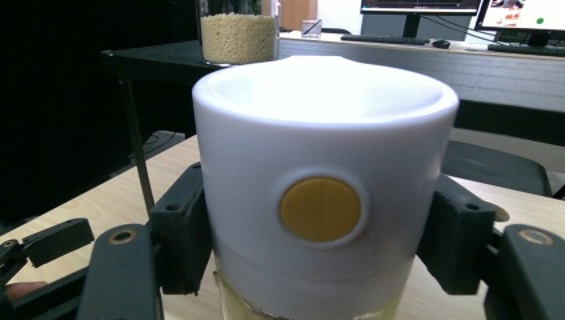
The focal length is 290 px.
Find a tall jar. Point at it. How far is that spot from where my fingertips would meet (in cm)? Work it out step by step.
Where the fingertips would meet: pixel (304, 175), depth ≈ 11.2 cm
Tall jar: pixel (237, 24), depth ≈ 18.7 cm
Forward = object depth - fingertip depth = 18.7 - 11.2 = 7.5 cm
Right of the fingertips ≈ -3.7 cm
Down from the fingertips ≈ -9.3 cm
Distance = sqrt(forward^2 + right^2 + down^2) = sqrt(7.5^2 + (-3.7)^2 + (-9.3)^2) = 12.5 cm
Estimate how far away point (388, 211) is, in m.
0.059
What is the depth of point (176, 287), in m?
0.073
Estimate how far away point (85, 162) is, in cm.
127.8
